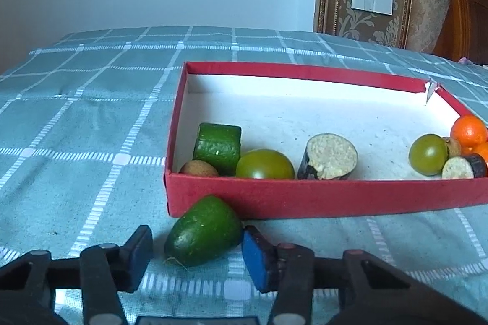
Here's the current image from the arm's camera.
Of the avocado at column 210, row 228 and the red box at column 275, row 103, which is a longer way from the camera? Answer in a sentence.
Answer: Of the avocado at column 210, row 228 and the red box at column 275, row 103, the one farther from the camera is the red box.
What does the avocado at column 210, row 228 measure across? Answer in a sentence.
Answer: The span of the avocado at column 210, row 228 from edge to edge is 1.1 in.
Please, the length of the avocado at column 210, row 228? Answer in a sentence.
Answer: From one end to the other, the avocado at column 210, row 228 is roughly 1.5 in.
